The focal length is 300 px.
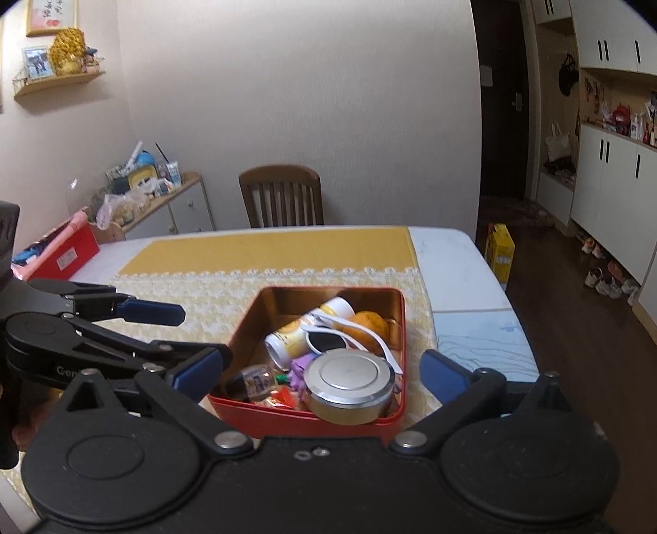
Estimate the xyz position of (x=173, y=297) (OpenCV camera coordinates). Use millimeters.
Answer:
(-274, 31, 521)

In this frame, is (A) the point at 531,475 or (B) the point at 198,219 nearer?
(A) the point at 531,475

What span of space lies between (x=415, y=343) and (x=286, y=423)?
0.639 ft

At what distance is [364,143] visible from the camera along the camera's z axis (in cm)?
117.3

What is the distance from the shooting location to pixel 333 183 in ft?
4.232

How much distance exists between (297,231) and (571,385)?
1.303 m

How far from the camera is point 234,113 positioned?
3.791ft

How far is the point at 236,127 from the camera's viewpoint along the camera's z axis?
119.1cm

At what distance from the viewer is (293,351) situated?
0.321 m

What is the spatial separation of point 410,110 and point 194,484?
131.0 cm

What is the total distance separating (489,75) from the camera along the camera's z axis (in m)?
1.985

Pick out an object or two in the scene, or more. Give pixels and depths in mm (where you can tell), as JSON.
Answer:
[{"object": "round metal container", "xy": [349, 388], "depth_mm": 221}, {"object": "small clear bottle", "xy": [257, 380]}]

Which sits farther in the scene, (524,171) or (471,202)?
(524,171)

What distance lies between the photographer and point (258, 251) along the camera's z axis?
0.621 metres

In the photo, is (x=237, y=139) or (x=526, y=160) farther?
(x=526, y=160)

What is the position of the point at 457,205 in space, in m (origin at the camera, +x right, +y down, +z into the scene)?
(0.610, -0.339, 1.256)

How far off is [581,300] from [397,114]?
1497 mm

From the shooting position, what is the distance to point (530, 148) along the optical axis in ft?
7.329
